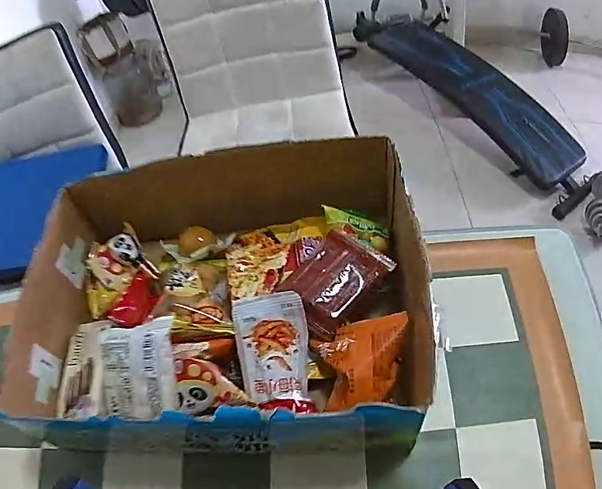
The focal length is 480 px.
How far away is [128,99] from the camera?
1881 mm

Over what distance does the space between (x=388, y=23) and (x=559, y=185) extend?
0.883m

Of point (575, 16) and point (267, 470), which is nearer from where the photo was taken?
point (267, 470)

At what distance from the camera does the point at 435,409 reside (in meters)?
0.372

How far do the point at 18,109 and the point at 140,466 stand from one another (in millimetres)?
929

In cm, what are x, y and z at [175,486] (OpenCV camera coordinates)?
(-10.6, 20.1, 35.7)

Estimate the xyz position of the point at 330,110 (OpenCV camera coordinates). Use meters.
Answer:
(0.070, -0.320, 1.104)

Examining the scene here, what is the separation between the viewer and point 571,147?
1.396 metres

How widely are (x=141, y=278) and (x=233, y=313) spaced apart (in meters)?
0.114

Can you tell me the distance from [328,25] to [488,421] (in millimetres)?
933

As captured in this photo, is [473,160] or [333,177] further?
[473,160]

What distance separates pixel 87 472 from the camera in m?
0.372

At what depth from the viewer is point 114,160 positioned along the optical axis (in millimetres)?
1070

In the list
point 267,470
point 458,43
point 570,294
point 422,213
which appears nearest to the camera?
point 267,470

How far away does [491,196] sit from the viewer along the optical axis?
1428 millimetres

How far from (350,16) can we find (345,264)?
1.797 meters

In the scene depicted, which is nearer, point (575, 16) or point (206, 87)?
point (206, 87)

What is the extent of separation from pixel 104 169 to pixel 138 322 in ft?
2.249

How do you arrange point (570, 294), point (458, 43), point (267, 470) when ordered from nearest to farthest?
point (267, 470) < point (570, 294) < point (458, 43)

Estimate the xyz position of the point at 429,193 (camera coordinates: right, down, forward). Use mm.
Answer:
(398, -171, 1459)

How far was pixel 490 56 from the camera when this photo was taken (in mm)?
1935

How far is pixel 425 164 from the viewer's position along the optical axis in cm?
154.0

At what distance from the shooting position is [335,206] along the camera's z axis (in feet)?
1.563
